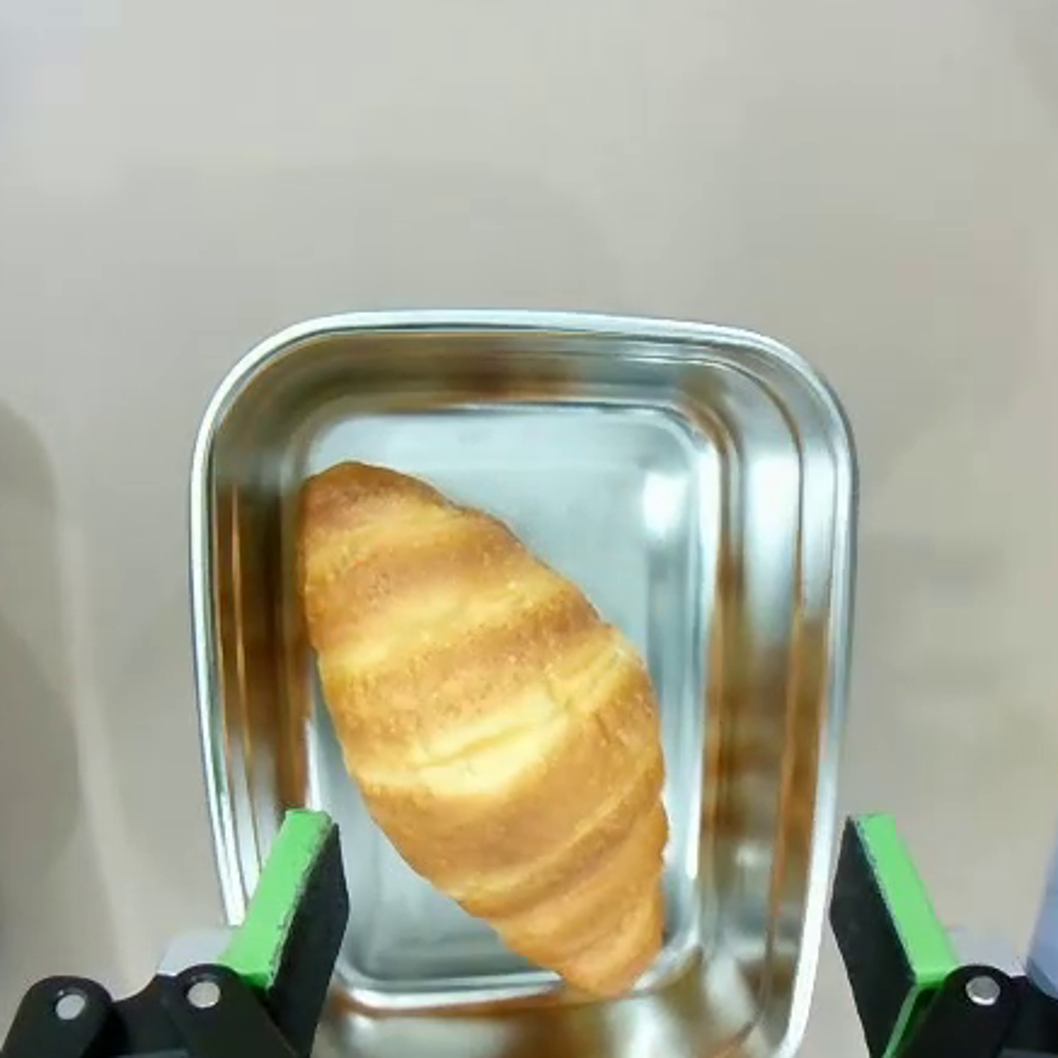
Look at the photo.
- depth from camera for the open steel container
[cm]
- 17.8 cm
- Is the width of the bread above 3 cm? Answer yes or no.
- yes
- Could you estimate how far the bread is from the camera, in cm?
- 16.9 cm
